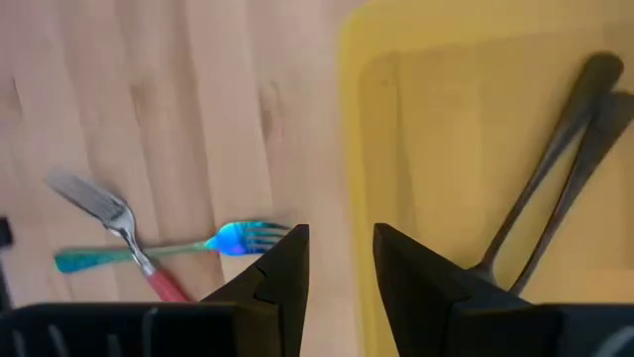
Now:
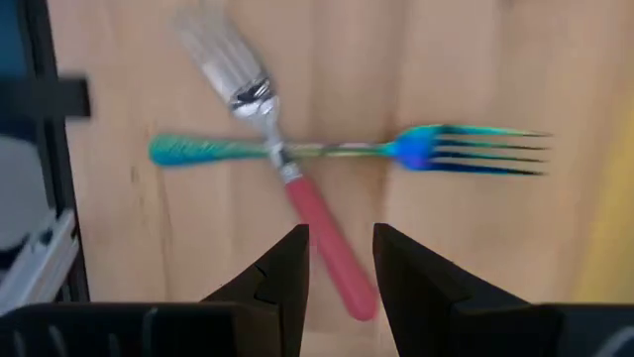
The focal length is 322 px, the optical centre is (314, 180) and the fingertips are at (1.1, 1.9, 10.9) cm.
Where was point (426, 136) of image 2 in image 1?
[235, 230]
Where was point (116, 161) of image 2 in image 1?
[35, 272]
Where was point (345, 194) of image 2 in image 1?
[192, 278]
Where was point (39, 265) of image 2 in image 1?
out of view
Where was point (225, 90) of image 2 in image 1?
[100, 216]
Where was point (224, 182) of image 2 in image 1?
[109, 279]
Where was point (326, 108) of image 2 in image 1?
[168, 215]
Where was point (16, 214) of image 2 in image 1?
out of view
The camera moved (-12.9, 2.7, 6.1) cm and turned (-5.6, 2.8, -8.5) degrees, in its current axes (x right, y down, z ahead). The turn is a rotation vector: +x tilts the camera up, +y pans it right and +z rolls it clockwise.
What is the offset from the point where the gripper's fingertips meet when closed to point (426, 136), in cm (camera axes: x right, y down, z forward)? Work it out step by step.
Same point in image 1: (235, 230)
Lens distortion: small
Corrected for the turn = (235, 230) rotated by (5.6, -2.8, 8.5) degrees = (215, 185)
Disparity in x = 215 - 426 = -211 px
Pixels from centre = 215 - 314 = -99 px
Depth = (focal length · move right - pixels from centre · move ahead) / disparity = (322 · (-12.9) - (-99) · 6.1) / (-211) = (-4153.8 - (-603.9)) / (-211) = -3549.9 / (-211) = 16.8 cm
Right of the camera = (x - centre x) · depth / focal length = (426 - 314) · 16.8 / 322 = 5.8 cm
Down from the camera = (y - centre y) · depth / focal length = (136 - 180) · 16.8 / 322 = -2.3 cm
Offset = (right, down, depth) - fingertips = (5.8, -2.3, 16.8) - (1.1, 1.9, 10.9) = (4.7, -4.2, 5.9) cm
Between the fingers? no
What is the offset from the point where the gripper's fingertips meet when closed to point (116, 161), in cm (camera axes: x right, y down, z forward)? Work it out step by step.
Same point in image 1: (35, 272)
Lens distortion: small
Corrected for the turn = (35, 272) rotated by (5.6, -2.8, 8.5) degrees = (3, 198)
Disparity in x = 3 - 116 = -113 px
Pixels from centre = 3 - 314 = -311 px
Depth = (focal length · move right - pixels from centre · move ahead) / disparity = (322 · (-12.9) - (-311) · 6.1) / (-113) = (-4153.8 - (-1897.1)) / (-113) = -2256.7 / (-113) = 20.0 cm
Right of the camera = (x - centre x) · depth / focal length = (116 - 314) · 20.0 / 322 = -12.3 cm
Down from the camera = (y - centre y) · depth / focal length = (161 - 180) · 20.0 / 322 = -1.2 cm
Offset = (right, down, depth) - fingertips = (-12.3, -1.2, 20.0) - (1.1, 1.9, 10.9) = (-13.4, -3.1, 9.1) cm
Between the fingers? no
